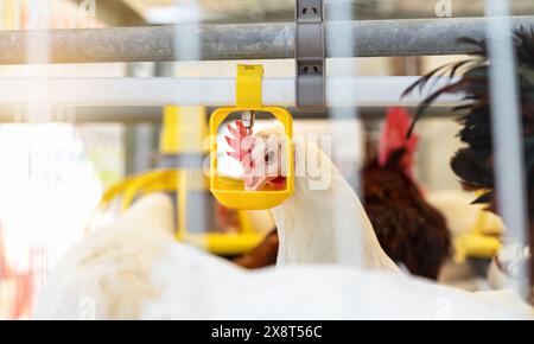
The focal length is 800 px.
Prompt: How far off is the white chicken located at (309, 202) from the brown chicken located at (404, 203), in m?
Response: 0.434

Prompt: Which is further off, the white chicken located at (309, 202) or the brown chicken located at (404, 203)?
Response: brown chicken

